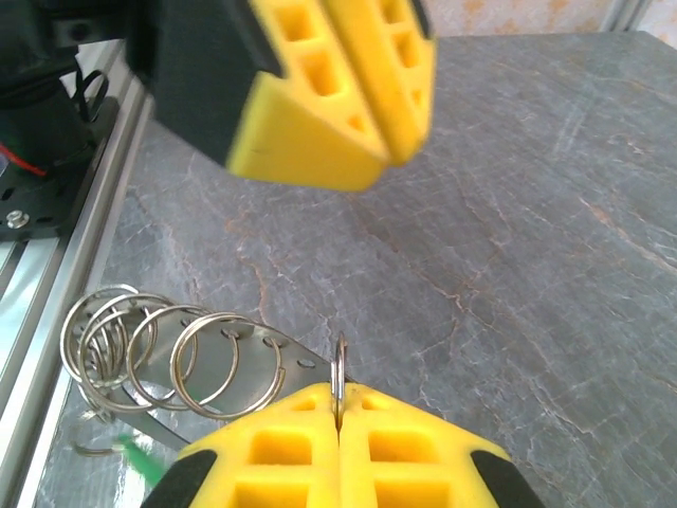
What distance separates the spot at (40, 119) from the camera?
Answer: 0.315 meters.
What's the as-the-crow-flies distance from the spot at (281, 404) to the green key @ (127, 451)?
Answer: Looks like 0.181 meters.
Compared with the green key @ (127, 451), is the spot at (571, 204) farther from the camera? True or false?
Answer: true
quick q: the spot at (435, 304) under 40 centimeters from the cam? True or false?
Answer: true
